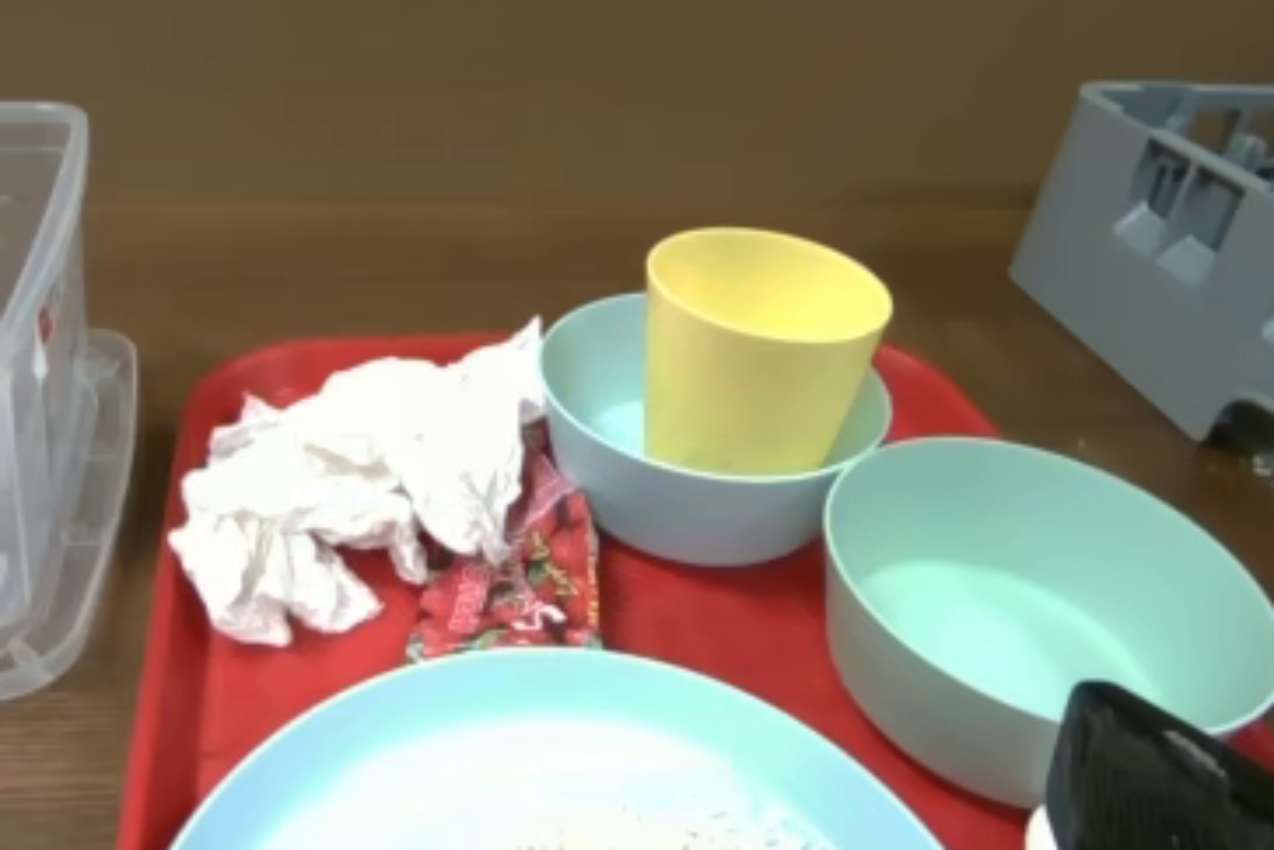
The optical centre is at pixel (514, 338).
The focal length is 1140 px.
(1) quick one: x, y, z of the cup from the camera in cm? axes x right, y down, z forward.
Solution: 7.7, 1.8, 34.0
